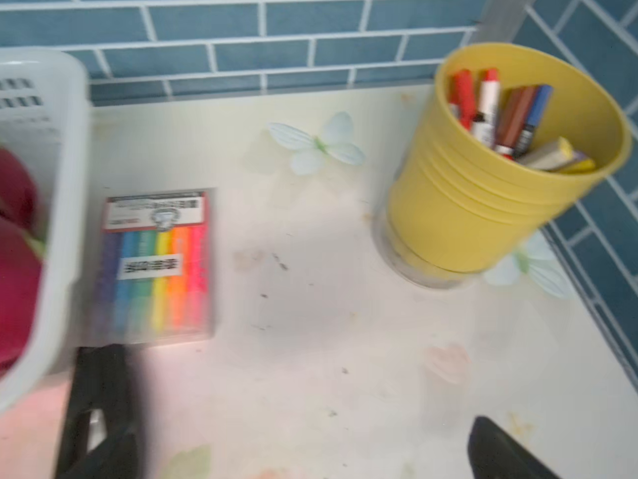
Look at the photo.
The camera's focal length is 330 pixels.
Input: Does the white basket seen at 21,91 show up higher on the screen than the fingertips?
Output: Yes.
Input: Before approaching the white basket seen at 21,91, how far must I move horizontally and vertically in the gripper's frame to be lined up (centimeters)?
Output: Left 24.2 centimeters, up 7.0 centimeters.
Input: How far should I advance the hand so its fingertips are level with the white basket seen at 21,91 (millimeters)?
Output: Around 251 millimeters.
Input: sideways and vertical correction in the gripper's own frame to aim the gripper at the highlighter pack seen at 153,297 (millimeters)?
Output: Left 123 millimeters, down 77 millimeters.
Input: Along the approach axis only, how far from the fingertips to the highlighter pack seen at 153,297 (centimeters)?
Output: Around 17.2 centimeters.
